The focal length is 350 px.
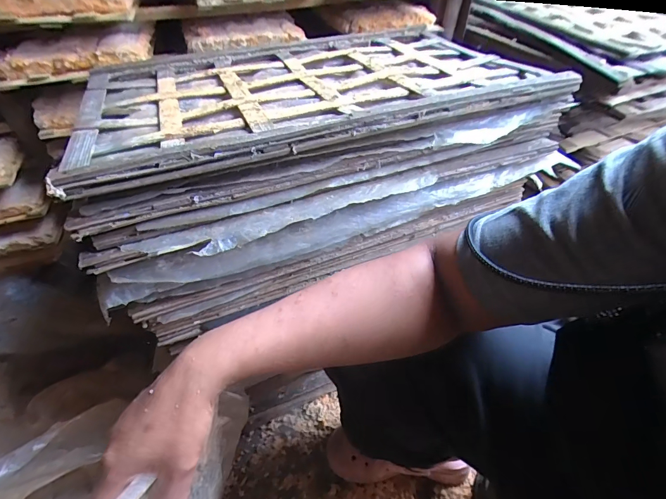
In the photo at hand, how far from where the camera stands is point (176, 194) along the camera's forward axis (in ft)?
1.029

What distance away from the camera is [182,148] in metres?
0.293

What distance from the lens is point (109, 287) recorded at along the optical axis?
345 millimetres

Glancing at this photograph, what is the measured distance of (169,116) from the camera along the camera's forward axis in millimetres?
387

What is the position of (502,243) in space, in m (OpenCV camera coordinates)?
(0.124, -0.004, 0.259)

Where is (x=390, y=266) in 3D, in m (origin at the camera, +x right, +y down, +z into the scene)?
(0.051, 0.015, 0.312)

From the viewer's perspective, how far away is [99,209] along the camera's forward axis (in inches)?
11.77

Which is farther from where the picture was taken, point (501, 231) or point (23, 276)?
point (23, 276)

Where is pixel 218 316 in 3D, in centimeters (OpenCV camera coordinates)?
(-13.7, 8.1, 42.4)

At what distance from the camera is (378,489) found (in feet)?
2.105

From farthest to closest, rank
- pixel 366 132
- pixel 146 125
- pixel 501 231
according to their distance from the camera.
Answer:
pixel 146 125 → pixel 366 132 → pixel 501 231

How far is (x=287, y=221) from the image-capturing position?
1.141ft

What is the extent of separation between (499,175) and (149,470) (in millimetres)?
465

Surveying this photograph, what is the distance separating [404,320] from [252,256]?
17.5 cm

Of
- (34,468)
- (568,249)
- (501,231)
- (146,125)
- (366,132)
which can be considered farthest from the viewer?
(34,468)

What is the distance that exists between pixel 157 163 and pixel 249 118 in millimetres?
114

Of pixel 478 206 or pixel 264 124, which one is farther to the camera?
pixel 478 206

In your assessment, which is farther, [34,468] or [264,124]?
[34,468]

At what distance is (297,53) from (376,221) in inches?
15.08

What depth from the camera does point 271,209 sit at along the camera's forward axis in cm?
35.2

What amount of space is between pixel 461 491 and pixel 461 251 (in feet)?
1.873

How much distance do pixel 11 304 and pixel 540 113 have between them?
103.1cm

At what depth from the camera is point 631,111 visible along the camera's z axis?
64.3 centimetres
